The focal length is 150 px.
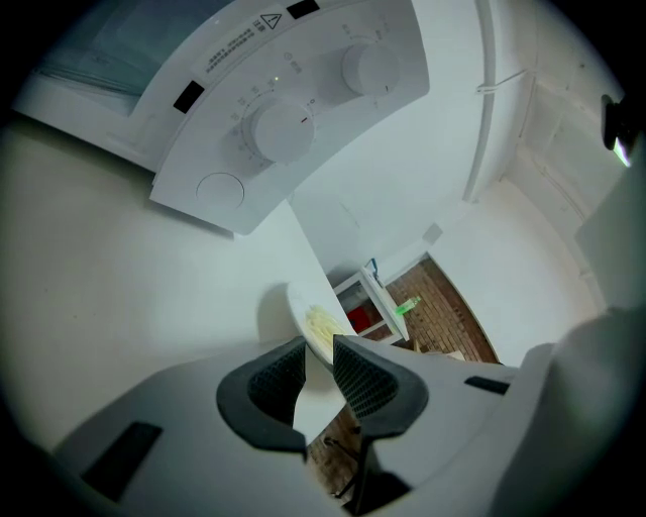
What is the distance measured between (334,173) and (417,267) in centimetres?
168.8

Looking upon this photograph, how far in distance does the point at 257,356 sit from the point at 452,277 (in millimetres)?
1986

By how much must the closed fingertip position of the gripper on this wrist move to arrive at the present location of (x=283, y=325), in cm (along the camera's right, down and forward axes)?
(-4.6, 0.7, 3.1)

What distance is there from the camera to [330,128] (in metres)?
0.093

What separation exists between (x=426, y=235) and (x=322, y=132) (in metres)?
1.901

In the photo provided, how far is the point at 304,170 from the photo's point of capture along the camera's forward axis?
0.116 meters

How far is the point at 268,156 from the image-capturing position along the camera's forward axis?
0.269 ft

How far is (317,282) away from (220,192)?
0.207m

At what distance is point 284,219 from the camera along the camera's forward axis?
326 mm

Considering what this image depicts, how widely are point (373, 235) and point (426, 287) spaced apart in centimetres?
112.0

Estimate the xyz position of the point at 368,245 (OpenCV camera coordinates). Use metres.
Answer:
(0.382, -0.151, 1.212)

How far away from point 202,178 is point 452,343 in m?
2.206

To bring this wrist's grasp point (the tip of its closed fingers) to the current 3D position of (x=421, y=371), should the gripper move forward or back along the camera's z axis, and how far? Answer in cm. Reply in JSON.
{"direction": "back", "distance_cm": 5.8}

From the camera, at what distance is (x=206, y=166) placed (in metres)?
0.078

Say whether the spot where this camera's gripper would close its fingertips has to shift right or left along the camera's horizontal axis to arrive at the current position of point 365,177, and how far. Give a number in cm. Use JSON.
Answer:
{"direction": "right", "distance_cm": 19.6}

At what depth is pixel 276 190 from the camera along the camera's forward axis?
0.121 meters

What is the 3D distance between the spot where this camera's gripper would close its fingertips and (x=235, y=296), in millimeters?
84

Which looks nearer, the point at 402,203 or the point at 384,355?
the point at 384,355

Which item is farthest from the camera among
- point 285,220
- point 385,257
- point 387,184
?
point 385,257

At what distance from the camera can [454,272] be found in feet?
4.549

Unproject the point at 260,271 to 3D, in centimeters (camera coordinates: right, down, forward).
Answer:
(-6.7, 0.8, 16.1)

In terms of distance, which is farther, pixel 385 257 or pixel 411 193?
pixel 385 257

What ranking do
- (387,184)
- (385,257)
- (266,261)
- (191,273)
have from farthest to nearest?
(385,257)
(387,184)
(266,261)
(191,273)

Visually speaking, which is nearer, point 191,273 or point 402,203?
point 191,273

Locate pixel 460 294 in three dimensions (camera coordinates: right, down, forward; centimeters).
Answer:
(151.5, 32.9, 131.6)

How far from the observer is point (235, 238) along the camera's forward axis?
6.11 inches

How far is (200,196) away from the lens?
0.092m
